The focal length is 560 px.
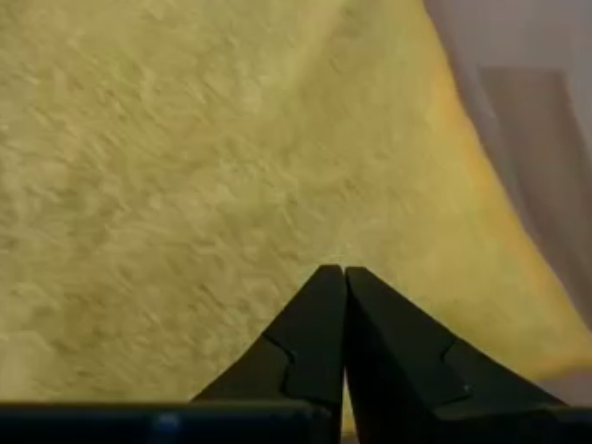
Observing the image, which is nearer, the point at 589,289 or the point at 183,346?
the point at 183,346

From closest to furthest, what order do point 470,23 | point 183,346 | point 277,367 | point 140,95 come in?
point 277,367 < point 183,346 < point 140,95 < point 470,23

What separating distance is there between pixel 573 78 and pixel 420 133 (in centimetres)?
6.5

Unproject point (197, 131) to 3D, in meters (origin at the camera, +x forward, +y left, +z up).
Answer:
(0.141, 0.025, 0.023)

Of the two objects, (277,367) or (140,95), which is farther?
(140,95)

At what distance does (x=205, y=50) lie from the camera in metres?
0.152

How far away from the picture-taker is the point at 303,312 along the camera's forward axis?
0.082 metres

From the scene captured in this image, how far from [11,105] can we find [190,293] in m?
0.063

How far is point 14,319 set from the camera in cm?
11.3

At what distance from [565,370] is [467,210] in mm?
45

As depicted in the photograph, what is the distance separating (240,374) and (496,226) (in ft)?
0.342

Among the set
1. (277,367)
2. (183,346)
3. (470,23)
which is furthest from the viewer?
(470,23)

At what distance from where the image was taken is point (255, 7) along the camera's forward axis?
0.162 m

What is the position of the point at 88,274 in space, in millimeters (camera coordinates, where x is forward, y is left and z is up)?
(120, 44, -11)

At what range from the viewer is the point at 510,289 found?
0.141 m

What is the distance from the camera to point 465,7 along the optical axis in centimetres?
18.3

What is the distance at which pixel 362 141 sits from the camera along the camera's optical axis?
15.0cm

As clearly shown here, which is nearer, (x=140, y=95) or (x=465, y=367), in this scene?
(x=465, y=367)

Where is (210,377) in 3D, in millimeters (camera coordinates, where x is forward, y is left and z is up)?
(117, 18, -32)

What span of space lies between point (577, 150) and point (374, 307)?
0.116m

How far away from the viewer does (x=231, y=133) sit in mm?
143

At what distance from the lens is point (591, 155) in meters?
0.167
